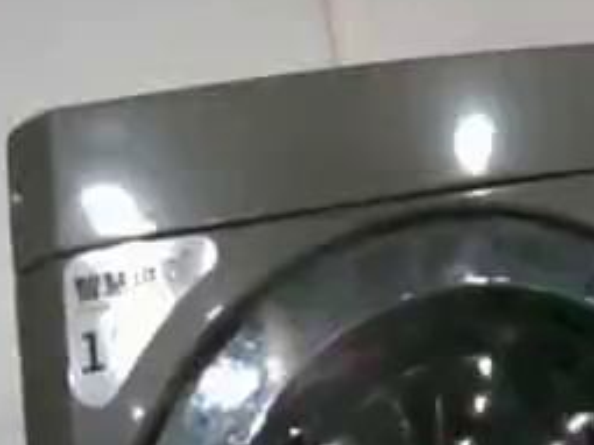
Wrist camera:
Camera-wise, the surface at (x=464, y=301) or the surface at (x=12, y=441), which is closer?
surface at (x=464, y=301)
Range to the surface at (x=469, y=236), in centimeters?
62.7
How far back from the lens is the surface at (x=257, y=439), in centimeters?
56.7
Does the surface at (x=264, y=175) fall at a range of less than 40 cm from the camera?
no
What distance is there between the surface at (x=264, y=175) and the surface at (x=182, y=194), in centimeters?
6.6
Estimate depth: the surface at (x=182, y=194). (Unit: centimeters)
63.5
So how far is the surface at (x=464, y=301) from the surface at (x=469, y=236), in centimeters?
5.4
